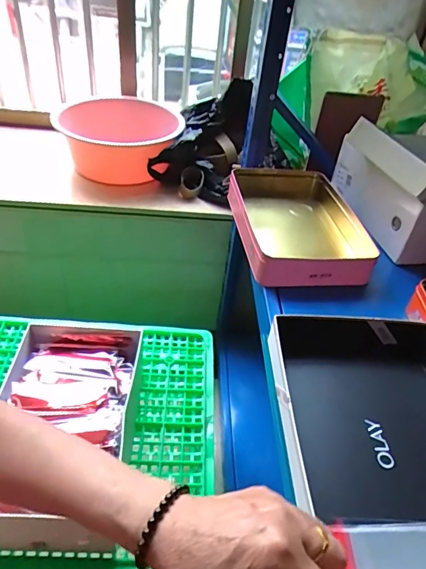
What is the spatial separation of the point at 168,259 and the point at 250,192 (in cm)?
45.3

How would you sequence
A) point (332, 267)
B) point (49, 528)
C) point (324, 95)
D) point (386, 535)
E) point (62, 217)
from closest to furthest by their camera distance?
point (386, 535) → point (49, 528) → point (332, 267) → point (324, 95) → point (62, 217)

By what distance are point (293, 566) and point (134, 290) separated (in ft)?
4.004

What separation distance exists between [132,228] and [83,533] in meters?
0.775

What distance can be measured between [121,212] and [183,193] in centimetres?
17.8

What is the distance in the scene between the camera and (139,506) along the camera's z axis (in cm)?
26.3

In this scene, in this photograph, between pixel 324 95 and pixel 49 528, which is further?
pixel 324 95

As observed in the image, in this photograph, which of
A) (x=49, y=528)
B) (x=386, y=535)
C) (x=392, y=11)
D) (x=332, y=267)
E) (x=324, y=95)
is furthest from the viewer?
(x=324, y=95)

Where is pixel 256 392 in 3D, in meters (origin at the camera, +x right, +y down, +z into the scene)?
(0.118, 0.294, 1.149)

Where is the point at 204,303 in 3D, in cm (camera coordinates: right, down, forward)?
(-3.0, 6.3, 144.3)

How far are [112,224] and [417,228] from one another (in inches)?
29.73

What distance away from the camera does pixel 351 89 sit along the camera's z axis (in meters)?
0.905

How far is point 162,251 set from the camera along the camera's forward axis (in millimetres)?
1265

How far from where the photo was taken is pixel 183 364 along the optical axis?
2.775ft

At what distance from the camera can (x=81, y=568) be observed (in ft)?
1.865

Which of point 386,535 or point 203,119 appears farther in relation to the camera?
point 203,119

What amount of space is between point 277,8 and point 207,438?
2.459ft

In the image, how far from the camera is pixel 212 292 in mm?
1403

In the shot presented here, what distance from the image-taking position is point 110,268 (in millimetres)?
1306

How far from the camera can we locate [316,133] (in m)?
0.951

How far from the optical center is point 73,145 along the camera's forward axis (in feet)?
4.935

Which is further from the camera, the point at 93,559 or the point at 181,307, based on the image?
the point at 181,307

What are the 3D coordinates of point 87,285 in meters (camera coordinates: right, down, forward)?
(-0.404, 0.003, 1.355)
